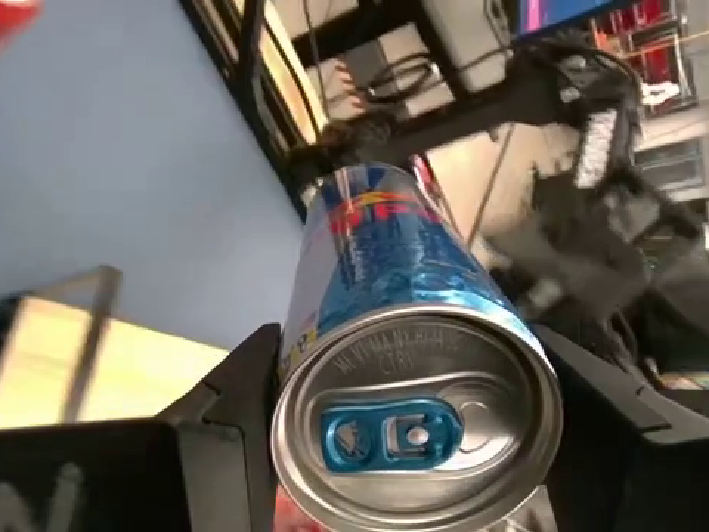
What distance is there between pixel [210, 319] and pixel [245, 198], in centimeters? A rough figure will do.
It's about 17 cm.
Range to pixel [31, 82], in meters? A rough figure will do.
Roughly 0.43 m from the viewpoint.
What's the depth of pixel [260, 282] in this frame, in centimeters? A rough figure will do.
63 cm from the camera.
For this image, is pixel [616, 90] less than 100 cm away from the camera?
Yep
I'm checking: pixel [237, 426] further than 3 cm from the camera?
Yep
